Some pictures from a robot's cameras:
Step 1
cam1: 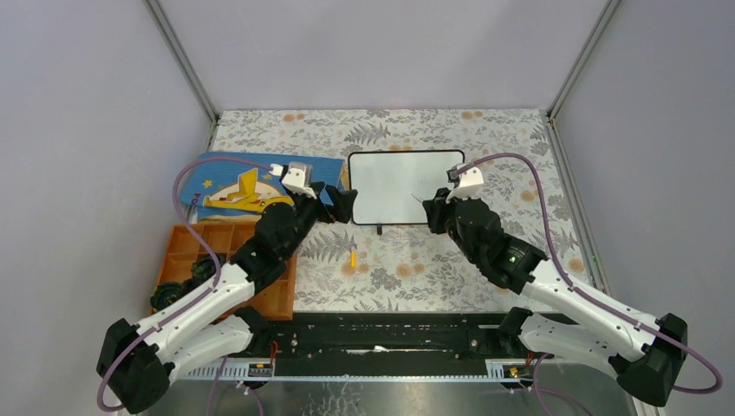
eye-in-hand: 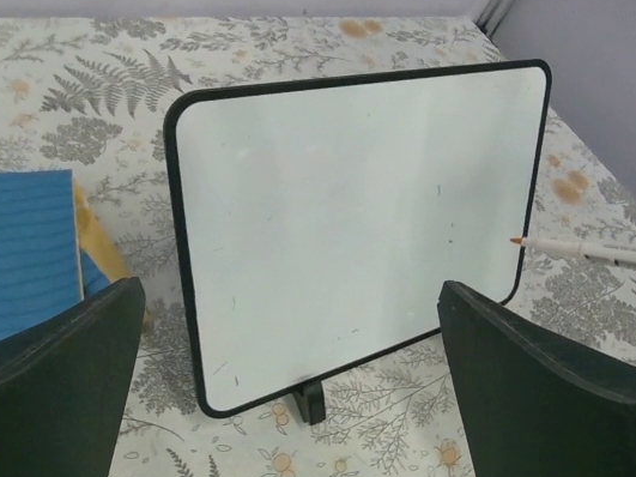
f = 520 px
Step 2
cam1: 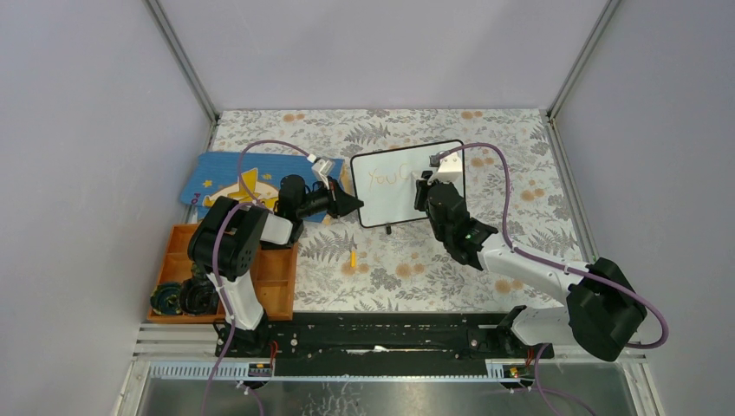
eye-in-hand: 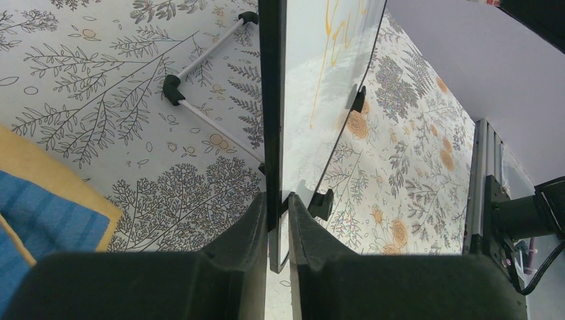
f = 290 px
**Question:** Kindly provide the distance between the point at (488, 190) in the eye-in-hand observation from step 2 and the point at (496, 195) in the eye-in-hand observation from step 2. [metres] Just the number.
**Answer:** 0.017

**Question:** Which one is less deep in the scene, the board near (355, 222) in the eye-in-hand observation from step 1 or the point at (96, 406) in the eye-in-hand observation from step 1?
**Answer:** point at (96, 406) in the eye-in-hand observation from step 1

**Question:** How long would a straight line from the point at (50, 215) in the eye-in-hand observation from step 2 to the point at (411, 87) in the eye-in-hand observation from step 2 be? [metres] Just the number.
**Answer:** 0.530

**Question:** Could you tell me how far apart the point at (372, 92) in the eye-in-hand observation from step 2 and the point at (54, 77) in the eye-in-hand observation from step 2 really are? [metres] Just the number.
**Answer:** 0.367

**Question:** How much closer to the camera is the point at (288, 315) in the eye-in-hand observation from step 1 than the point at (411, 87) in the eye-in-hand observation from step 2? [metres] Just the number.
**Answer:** 0.173

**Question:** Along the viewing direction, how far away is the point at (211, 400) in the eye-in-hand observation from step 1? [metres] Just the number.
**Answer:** 0.329

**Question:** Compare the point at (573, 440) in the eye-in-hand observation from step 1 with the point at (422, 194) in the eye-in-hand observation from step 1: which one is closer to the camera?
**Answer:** point at (573, 440) in the eye-in-hand observation from step 1

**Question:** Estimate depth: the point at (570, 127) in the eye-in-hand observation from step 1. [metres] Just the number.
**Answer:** 0.807

